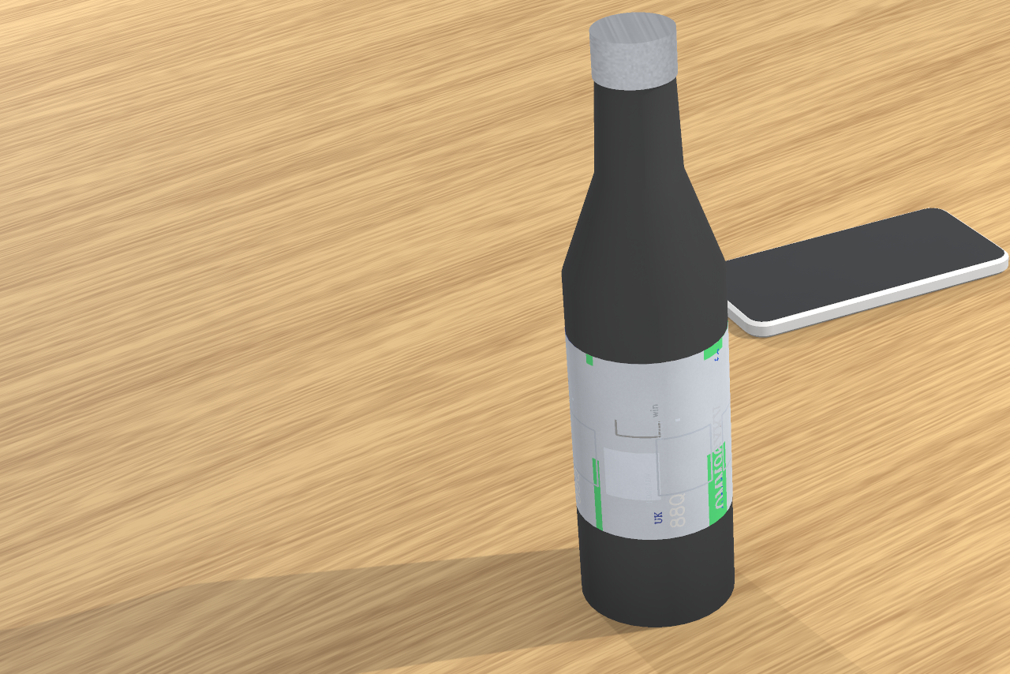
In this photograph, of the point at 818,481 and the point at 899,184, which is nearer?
the point at 818,481

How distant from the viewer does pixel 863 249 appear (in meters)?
1.12

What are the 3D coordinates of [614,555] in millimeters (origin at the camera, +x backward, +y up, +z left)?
(-859, -82, -41)

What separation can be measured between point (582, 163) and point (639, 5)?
9.69 inches

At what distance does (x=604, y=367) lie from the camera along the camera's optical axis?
2.691ft

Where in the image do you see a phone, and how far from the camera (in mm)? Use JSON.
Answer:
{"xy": [856, 271], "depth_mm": 1099}

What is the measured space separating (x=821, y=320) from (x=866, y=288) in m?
0.03

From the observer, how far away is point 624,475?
0.84 m

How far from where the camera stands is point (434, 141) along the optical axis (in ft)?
4.24

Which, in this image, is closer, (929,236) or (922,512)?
(922,512)

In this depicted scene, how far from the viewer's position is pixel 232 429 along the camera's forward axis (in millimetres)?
1023

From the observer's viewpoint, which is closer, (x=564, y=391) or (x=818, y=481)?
(x=818, y=481)

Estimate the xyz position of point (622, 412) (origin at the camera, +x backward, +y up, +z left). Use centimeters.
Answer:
(-82.6, -2.7, -4.2)

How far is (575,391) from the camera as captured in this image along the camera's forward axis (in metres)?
0.84

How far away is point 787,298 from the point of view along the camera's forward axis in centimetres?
107.9

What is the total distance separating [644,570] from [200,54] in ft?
2.25

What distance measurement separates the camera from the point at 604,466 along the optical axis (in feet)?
2.76

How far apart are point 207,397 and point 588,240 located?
0.30 m
